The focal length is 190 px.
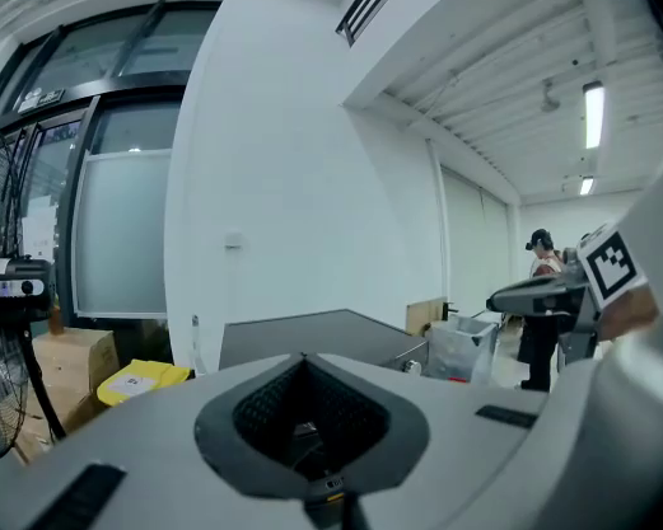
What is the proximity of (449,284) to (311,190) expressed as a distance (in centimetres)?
167.8

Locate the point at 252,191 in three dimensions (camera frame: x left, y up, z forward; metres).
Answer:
(0.442, 0.425, 0.990)

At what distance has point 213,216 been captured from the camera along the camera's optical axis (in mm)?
889

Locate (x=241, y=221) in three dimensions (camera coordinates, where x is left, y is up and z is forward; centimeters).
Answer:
(49.3, 24.0, 96.4)

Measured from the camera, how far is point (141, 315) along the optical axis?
0.925 metres

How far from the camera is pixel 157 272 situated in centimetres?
98.2

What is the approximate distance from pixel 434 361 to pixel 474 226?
7.017 ft

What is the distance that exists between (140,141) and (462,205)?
3650mm

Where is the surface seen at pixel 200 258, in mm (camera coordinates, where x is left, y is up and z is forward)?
(679, 30, 860)

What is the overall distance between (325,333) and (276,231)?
2.177 ft

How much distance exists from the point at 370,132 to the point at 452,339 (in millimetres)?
1829

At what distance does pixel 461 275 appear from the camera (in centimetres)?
233.3

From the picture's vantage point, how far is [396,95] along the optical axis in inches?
58.35

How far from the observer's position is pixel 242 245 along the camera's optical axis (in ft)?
3.179

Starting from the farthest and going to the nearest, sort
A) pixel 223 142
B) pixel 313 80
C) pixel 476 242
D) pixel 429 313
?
pixel 476 242
pixel 429 313
pixel 313 80
pixel 223 142

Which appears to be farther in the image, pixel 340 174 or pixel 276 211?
pixel 340 174

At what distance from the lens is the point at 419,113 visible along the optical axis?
1.666 m

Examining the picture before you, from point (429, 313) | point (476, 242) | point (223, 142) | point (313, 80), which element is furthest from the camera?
point (476, 242)

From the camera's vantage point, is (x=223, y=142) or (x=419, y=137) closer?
(x=223, y=142)

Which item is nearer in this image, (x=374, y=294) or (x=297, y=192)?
(x=297, y=192)

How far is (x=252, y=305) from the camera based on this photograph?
0.994m

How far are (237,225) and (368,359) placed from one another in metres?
0.903

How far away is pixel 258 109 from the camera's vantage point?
0.986 metres
